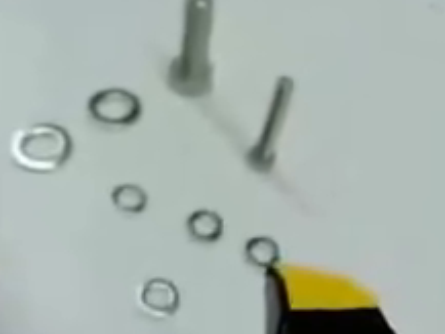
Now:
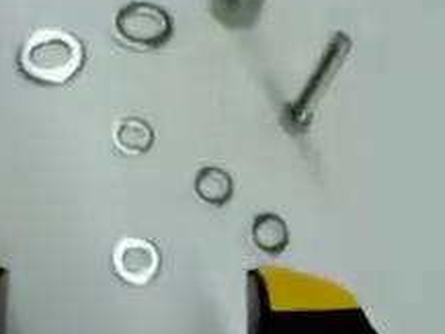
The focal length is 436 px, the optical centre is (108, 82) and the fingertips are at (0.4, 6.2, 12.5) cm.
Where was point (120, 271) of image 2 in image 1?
[144, 309]
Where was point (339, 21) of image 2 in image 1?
[283, 69]
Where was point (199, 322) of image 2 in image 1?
out of view
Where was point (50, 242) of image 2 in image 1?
[77, 299]
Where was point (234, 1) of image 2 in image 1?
[188, 72]
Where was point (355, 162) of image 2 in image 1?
[321, 182]
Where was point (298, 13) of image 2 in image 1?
[245, 70]
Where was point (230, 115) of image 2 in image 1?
[206, 167]
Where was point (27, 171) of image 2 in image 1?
[42, 244]
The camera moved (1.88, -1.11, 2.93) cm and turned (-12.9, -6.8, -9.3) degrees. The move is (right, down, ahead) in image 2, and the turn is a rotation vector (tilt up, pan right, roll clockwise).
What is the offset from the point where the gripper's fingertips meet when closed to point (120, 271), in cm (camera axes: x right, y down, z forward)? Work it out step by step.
Same point in image 1: (144, 309)
Lens distortion: too large to triangulate
Estimated depth: about 15.7 cm
Right of the camera: about 0.5 cm
Down from the camera: about 7.3 cm
From the fingertips = (right, down, depth) - fingertips = (0.5, 7.3, 15.7) - (0.4, 6.2, 12.5) = (0.1, 1.1, 3.2) cm
Between the fingers? no
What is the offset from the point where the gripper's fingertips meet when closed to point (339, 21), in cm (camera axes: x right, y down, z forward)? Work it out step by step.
Same point in image 1: (283, 69)
Lens distortion: too large to triangulate
Estimated depth: about 24.8 cm
Right of the camera: about 14.7 cm
Down from the camera: about -3.9 cm
From the fingertips = (right, down, depth) - fingertips = (14.7, -3.9, 24.8) - (0.4, 6.2, 12.5) = (14.3, -10.1, 12.3) cm
Between the fingers? no
